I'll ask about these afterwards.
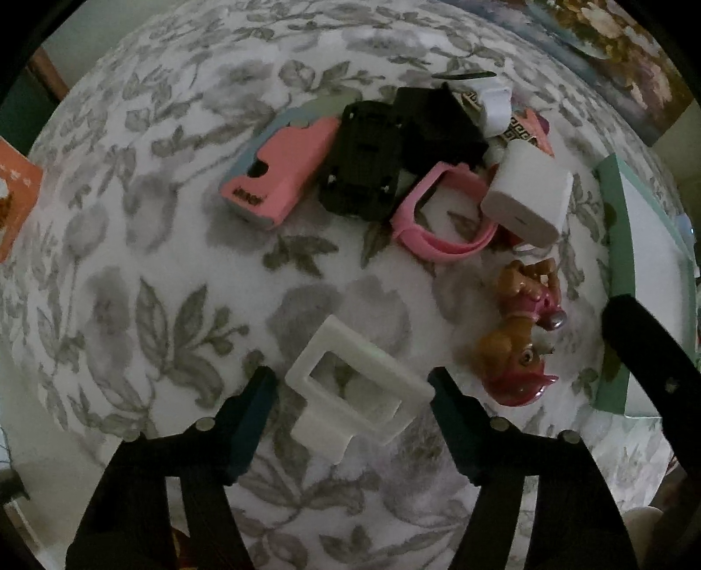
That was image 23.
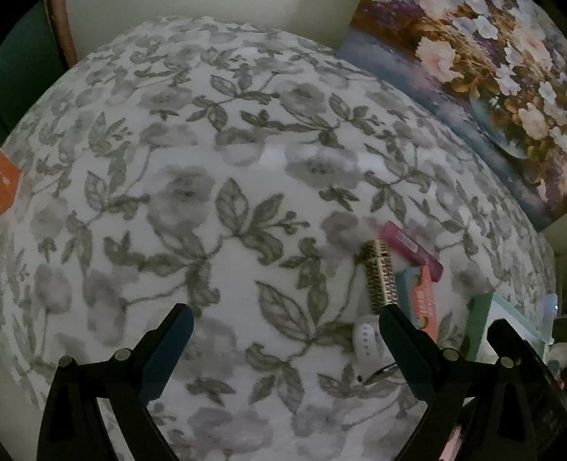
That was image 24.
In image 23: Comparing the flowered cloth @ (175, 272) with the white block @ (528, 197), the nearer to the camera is the white block.
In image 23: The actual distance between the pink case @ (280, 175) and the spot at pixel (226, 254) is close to 4.9 cm.
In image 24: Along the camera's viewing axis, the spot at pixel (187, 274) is 16.5 cm out.
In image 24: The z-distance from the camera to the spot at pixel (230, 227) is 18.3 cm.
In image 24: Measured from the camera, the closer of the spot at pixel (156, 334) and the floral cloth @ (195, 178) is the spot at pixel (156, 334).
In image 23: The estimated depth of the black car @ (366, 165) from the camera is 11.1 cm.
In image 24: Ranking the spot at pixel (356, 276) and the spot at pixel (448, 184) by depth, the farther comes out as the spot at pixel (448, 184).
